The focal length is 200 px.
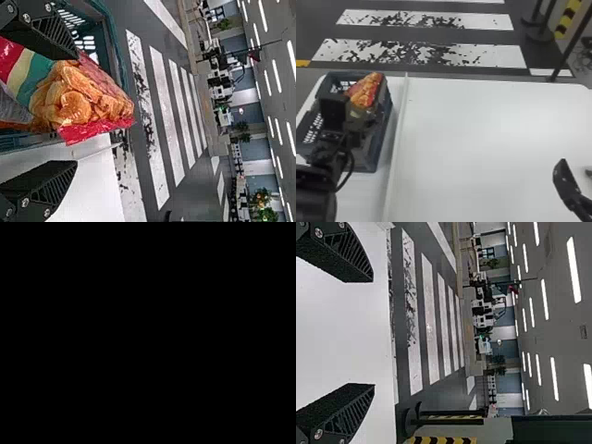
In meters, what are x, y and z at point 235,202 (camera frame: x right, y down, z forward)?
(3.685, 3.887, 8.377)

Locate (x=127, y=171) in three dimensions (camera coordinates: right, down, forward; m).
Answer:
(-0.201, 0.587, 1.944)

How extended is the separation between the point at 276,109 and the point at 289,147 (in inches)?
73.95

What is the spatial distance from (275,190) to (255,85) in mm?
6930

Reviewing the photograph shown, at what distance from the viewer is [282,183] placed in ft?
34.712

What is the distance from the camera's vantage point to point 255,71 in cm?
1230.1

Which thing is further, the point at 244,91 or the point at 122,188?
the point at 244,91

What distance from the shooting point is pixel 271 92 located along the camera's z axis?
9118 mm

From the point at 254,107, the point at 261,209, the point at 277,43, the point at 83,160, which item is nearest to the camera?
the point at 83,160

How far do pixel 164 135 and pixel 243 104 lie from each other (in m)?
12.729

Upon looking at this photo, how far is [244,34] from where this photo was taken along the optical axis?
43.734ft

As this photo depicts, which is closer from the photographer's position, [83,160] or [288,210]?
[83,160]

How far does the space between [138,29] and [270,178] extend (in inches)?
553.97

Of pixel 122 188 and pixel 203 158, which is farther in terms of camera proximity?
pixel 203 158

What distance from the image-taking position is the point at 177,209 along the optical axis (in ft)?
9.725

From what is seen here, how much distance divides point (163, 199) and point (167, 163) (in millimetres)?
540

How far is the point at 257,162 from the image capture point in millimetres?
13445

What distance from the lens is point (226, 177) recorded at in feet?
29.199

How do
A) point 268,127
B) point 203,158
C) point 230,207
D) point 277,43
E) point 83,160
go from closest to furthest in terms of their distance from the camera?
point 83,160 → point 203,158 → point 277,43 → point 230,207 → point 268,127

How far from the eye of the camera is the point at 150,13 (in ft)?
11.737

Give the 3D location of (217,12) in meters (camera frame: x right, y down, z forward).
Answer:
(4.797, -6.872, 13.797)

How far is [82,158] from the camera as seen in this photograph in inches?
15.75

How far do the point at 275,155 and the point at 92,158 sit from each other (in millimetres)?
13621
